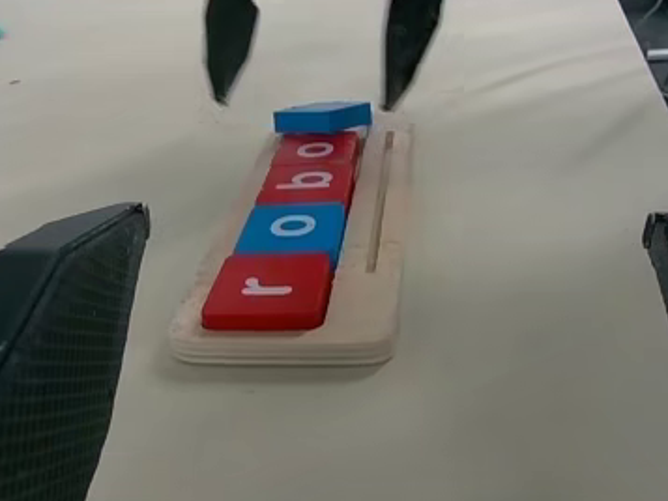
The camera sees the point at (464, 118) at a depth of 30.3cm.
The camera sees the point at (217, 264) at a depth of 22.5cm.
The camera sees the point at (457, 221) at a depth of 24.8cm.
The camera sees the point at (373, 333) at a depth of 19.0cm.
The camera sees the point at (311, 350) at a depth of 19.1cm.
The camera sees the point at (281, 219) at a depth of 23.5cm.
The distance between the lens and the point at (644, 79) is 33.3cm.
